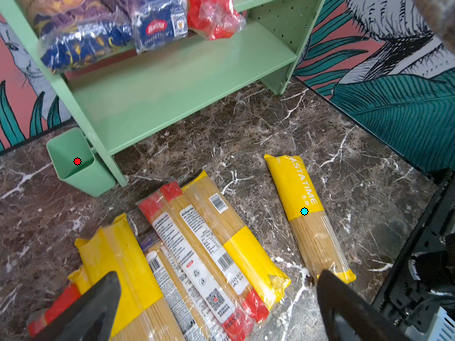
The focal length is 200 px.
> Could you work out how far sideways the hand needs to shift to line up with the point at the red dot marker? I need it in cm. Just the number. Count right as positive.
-27.6
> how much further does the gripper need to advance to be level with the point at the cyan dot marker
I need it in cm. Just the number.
26.6
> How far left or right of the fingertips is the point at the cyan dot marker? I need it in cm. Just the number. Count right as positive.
+18.5
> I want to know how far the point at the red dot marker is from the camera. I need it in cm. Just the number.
40.1
